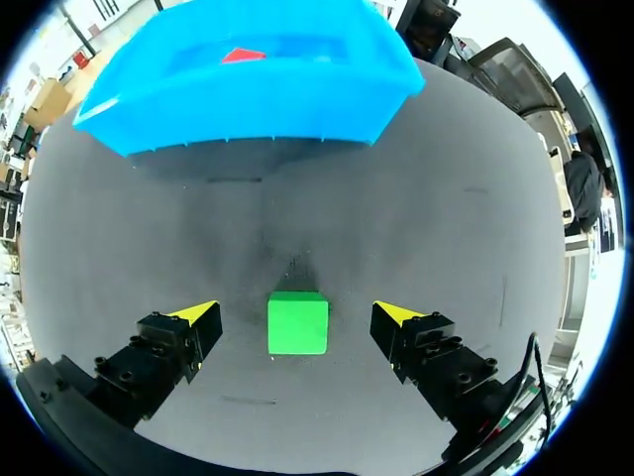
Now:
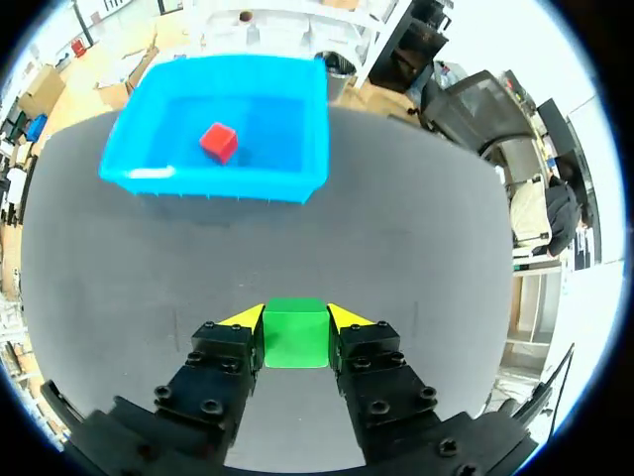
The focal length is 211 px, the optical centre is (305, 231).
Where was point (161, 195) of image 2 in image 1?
[161, 150]
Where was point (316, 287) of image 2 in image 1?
[400, 267]
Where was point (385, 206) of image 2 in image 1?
[463, 158]
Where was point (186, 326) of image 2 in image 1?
hidden
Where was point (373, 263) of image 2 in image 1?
[463, 230]
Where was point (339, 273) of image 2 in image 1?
[427, 245]
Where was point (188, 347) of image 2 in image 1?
[202, 372]
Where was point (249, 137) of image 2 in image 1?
hidden
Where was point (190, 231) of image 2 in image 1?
[199, 193]
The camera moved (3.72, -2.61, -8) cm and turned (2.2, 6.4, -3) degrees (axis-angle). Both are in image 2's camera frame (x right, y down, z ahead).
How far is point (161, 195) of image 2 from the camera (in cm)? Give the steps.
In image 1: (161, 150)
Lens distortion: too large to triangulate
Depth by eye ≈ 20.1 cm
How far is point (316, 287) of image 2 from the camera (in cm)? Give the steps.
In image 1: (400, 267)
Lens distortion: too large to triangulate
Depth by eye ≈ 21.9 cm
